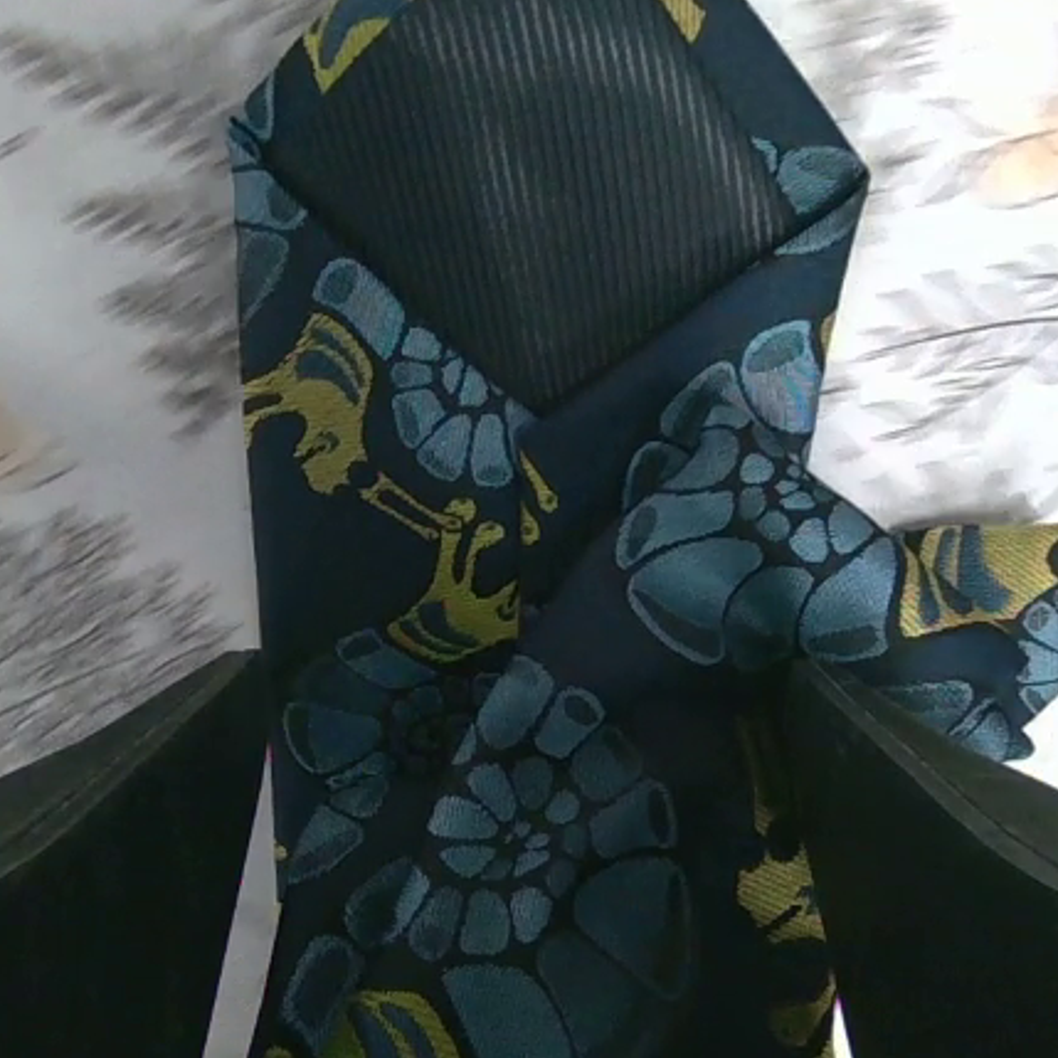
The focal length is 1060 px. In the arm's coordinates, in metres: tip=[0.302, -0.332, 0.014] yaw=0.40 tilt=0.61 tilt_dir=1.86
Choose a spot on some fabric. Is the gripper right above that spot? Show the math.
Fabric: pixel (558, 568)
Going straight down, the gripper lands at: (529, 675)
Error right in the picture ≈ 0.004 m
Error up in the picture ≈ 0.015 m
Picture right, in the arm's axes = (cos(yaw), sin(yaw)) = (cos(0.40), sin(0.40)) = (0.921, 0.389)
Picture up, in the arm's axes = (-sin(yaw), cos(yaw)) = (-0.389, 0.921)
Move = error right × picture right + error up × picture up = 0.004 × (0.921, 0.389) + 0.015 × (-0.389, 0.921) = (-0.002, 0.015) m
Goal = tip + move = (0.302, -0.332) + (-0.002, 0.015) = (0.300, -0.317) m
Length of the move = √((-0.002)² + 0.015²) = 0.015 m
Lined up (within 0.02 m)? 0.015 < 0.02, so yes
